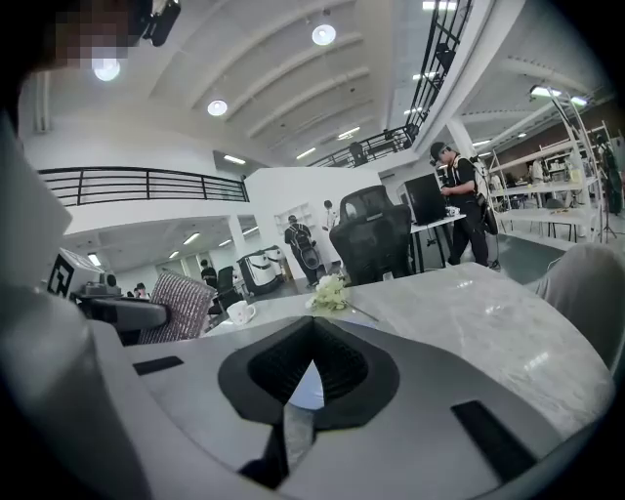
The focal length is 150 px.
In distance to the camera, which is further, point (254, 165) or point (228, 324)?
point (254, 165)

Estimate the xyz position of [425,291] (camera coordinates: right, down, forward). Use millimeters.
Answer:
(353, 148, 393)

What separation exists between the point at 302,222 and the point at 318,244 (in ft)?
2.511

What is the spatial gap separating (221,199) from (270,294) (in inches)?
118.35

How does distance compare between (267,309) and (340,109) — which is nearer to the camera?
(267,309)

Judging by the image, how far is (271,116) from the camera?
158.47 inches

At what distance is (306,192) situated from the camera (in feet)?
12.727

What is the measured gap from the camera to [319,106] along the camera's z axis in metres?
3.954

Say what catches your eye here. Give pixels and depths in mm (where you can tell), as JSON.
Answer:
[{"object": "plate", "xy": [308, 386]}, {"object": "scrubber", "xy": [181, 302], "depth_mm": 130}]

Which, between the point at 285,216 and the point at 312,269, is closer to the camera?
the point at 312,269

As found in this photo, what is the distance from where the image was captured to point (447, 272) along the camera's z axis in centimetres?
42.1

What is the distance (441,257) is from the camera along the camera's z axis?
1.577 meters

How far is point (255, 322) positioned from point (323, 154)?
229.68 inches

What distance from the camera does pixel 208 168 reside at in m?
3.479

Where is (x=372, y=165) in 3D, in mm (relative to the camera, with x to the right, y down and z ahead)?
(1904, -2581, 4289)

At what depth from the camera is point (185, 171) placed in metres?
2.850

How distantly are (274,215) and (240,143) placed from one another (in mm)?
3146

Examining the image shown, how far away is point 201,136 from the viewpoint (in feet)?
10.543
